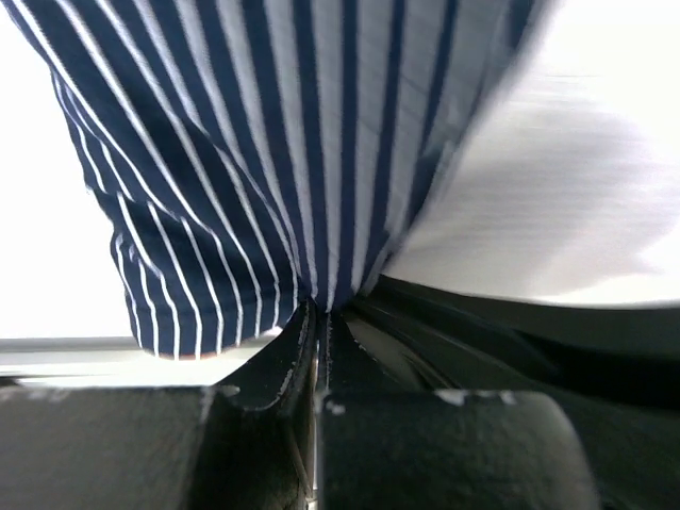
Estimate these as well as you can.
The distance between the camera and point (641, 346) comes out to 10.8 cm.
The depth of point (211, 314) is 14.1 cm.
Checking point (515, 125) against point (125, 312), the one with less depth is point (515, 125).
